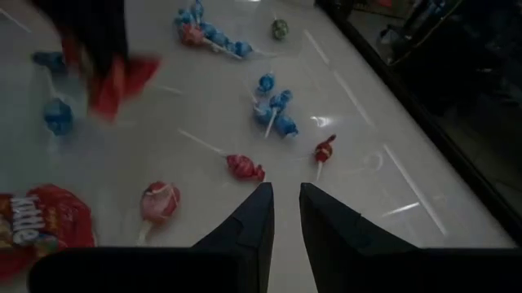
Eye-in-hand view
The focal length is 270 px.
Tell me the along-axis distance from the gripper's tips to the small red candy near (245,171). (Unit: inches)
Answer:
5.0 inches
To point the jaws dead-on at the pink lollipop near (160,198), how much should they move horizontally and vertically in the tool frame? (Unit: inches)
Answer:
Left 3.4 inches, down 1.9 inches
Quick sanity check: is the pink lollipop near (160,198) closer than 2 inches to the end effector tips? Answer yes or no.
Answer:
No
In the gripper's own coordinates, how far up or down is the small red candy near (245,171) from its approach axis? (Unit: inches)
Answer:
Down 2.0 inches
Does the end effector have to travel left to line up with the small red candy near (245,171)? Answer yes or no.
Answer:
Yes
